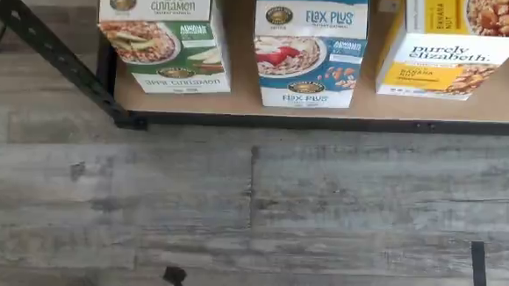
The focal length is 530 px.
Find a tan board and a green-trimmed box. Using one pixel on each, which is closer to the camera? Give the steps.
Tan board: pixel (483, 108), depth ~ 76.7 cm
Green-trimmed box: pixel (163, 38), depth ~ 60.6 cm
Compare the depths: 60.6 < 76.7
Closer to the camera: green-trimmed box
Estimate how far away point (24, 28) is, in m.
0.53
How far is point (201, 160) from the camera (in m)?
0.84
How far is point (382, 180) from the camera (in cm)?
82.9
